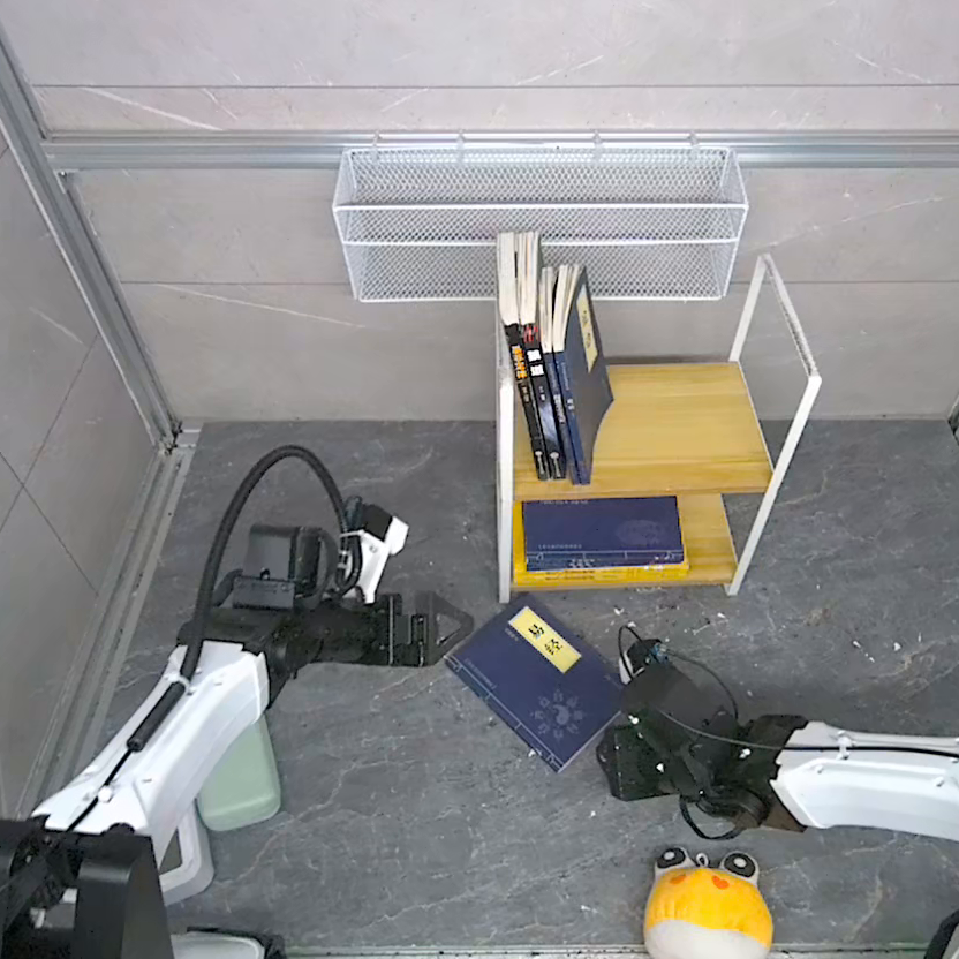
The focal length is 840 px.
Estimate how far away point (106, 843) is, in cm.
42.9
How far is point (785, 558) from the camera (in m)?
1.09
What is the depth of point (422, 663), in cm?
74.5
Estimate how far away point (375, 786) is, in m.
0.89
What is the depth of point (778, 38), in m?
0.86
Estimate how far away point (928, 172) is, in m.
0.98
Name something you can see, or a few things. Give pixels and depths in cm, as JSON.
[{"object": "blue book", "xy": [557, 282], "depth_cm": 81.6}, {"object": "black wolf cover book", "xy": [540, 374], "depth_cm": 77.7}, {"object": "blue book hidden under Lunyu", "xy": [611, 529], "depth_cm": 99.0}, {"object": "yellow plush toy red dress", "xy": [707, 921], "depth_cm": 73.2}, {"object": "white wooden two-tier shelf", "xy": [609, 474], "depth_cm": 89.9}]
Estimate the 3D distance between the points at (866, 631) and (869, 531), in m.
0.16
